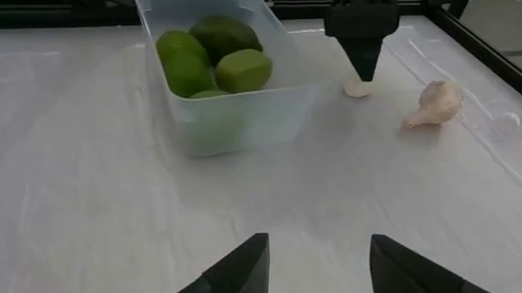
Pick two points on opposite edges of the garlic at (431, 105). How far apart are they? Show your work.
Physical size: about 4.2 cm
Opposite edges: (429, 84), (434, 123)
Size in pixels = sqrt((434 - 429)^2 + (123 - 84)^2) = 39 px
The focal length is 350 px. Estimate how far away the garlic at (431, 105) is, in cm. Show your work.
Depth = focal length * physical size / size in pixels = 350 * 4.2 / 39 = 37.7 cm
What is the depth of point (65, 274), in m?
0.214
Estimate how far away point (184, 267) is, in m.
0.231
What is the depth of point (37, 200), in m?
0.243
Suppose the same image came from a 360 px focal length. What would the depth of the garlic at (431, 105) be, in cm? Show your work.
Depth = focal length * physical size / size in pixels = 360 * 4.2 / 39 = 38.8 cm
